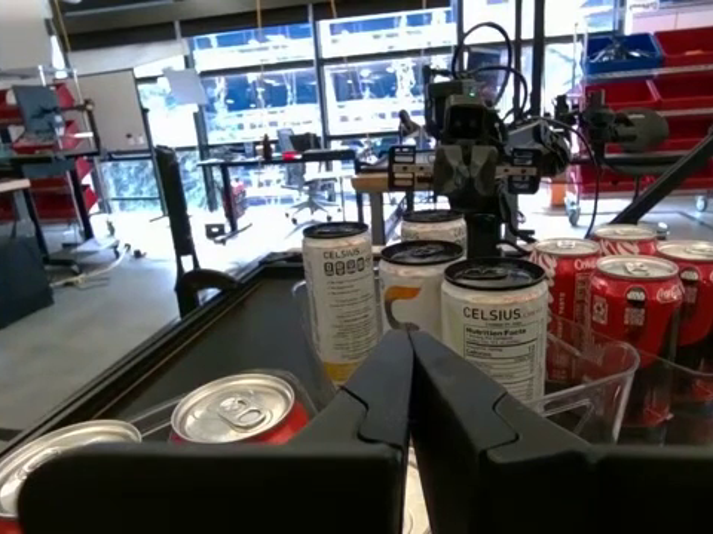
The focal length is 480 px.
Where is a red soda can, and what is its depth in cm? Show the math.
Position in the image: (242, 408)
Endpoints: (176, 407), (305, 409)
Apparent size = √((305 − 176)² + (409 − 407)²) = 129 px
Actual size ≈ 6.5 cm
Depth = focal length × actual size ÷ apparent size = 480 × 6.5 ÷ 129 = 24.2 cm
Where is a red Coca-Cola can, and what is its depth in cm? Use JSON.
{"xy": [624, 239], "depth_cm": 42.9}
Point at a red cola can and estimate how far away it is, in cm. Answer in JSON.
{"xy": [635, 298], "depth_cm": 35.1}
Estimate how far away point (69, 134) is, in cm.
359.6
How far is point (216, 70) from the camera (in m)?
4.276
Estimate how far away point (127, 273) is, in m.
3.827
